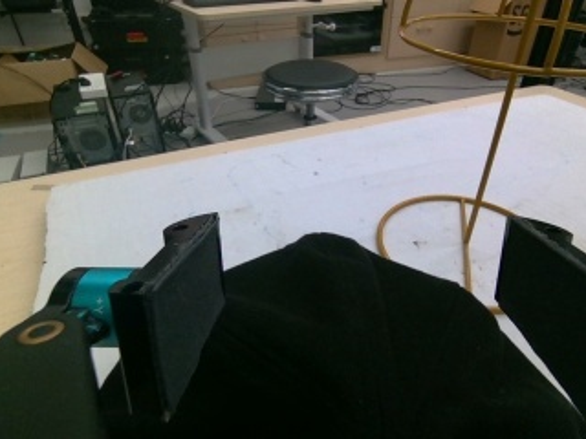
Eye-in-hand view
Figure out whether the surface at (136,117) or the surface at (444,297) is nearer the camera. The surface at (444,297).
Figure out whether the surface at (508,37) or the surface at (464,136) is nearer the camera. The surface at (464,136).
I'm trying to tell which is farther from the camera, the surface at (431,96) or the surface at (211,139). The surface at (431,96).
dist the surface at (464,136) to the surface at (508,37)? 2.7 meters.
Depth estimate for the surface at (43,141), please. 2.0 meters.
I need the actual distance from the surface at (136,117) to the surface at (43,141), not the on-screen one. 0.7 meters.
